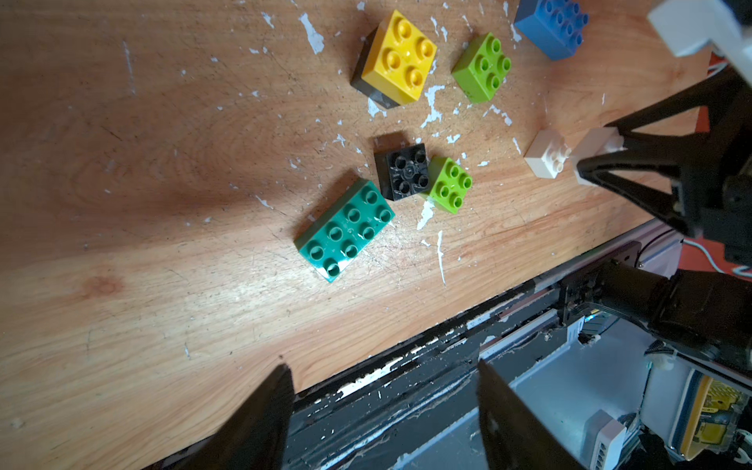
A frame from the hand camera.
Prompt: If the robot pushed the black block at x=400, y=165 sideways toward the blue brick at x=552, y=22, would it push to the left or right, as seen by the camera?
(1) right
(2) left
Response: (1)

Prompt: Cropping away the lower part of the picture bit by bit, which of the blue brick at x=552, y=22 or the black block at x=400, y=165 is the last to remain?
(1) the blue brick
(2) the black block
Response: (1)

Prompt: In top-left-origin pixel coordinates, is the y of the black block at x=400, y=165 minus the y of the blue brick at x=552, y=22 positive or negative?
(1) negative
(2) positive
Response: (2)

